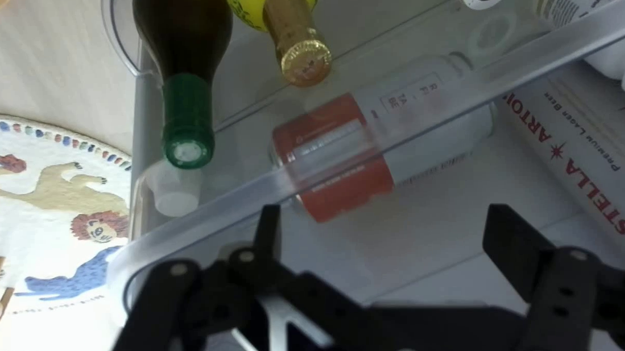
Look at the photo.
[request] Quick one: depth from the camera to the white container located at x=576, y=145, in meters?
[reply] 0.197 m
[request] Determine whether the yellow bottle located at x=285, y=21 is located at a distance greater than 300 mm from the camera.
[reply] No
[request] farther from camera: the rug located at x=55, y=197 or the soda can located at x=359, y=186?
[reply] The rug
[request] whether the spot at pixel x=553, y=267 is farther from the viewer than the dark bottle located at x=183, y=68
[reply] No
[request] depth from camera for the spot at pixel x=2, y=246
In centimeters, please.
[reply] 166.0 cm
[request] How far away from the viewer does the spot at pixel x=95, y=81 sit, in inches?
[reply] 47.1 in
